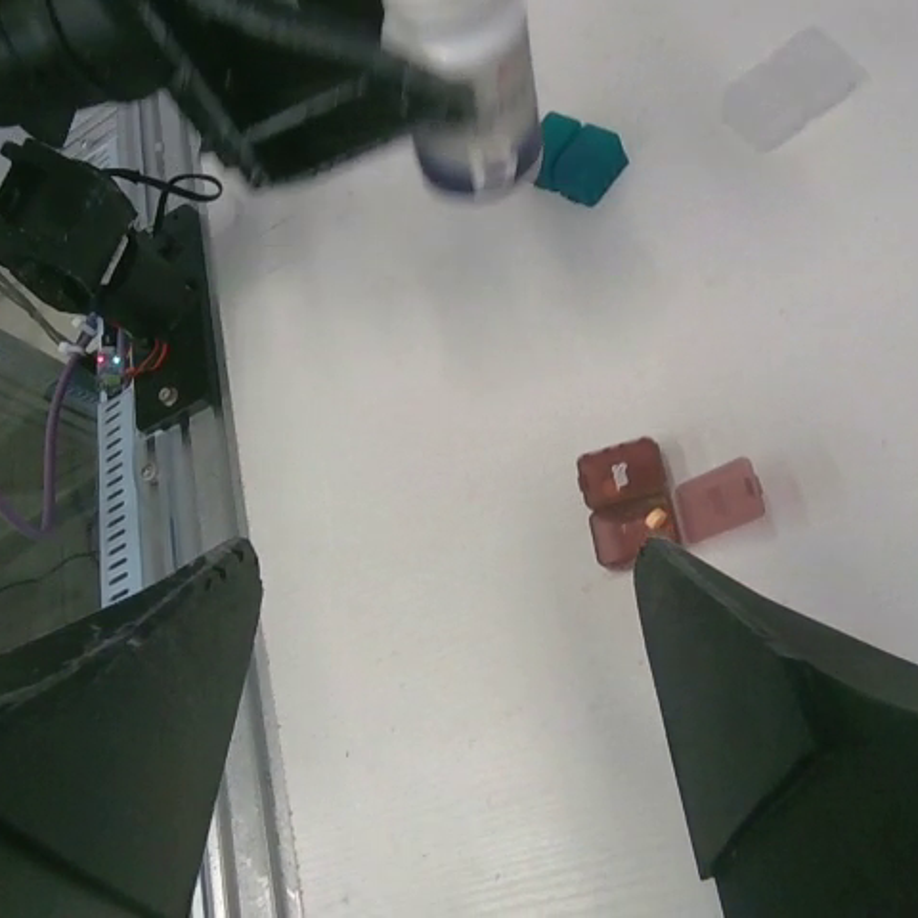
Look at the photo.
[request] In the left-right direction, how far is the white cylindrical bottle from the fingers?
[reply] right 7 millimeters
[request] What's the along-axis gap between the gripper tips and the white cylindrical bottle?
[reply] 176 millimeters
